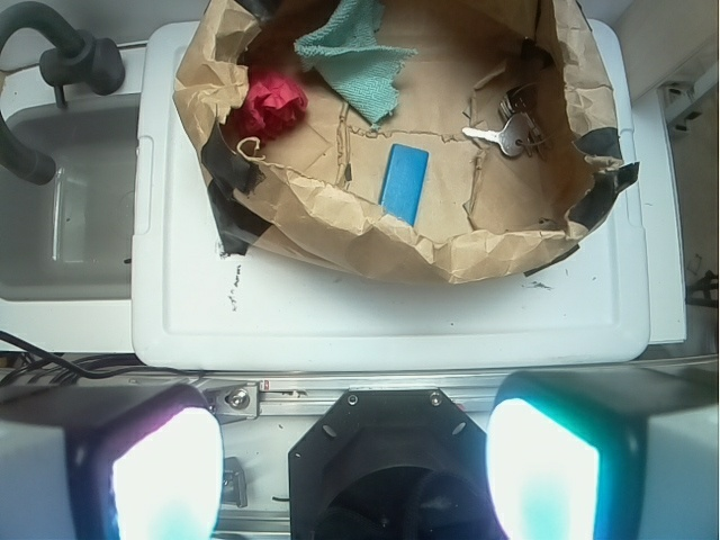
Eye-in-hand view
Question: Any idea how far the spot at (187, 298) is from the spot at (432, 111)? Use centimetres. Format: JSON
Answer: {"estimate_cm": 24.3}

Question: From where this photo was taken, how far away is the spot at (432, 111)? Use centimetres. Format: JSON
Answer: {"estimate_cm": 29.6}

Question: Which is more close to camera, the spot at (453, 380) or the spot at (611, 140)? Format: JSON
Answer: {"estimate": "spot at (611, 140)"}

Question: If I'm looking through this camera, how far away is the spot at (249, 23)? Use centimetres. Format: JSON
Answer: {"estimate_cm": 21.0}

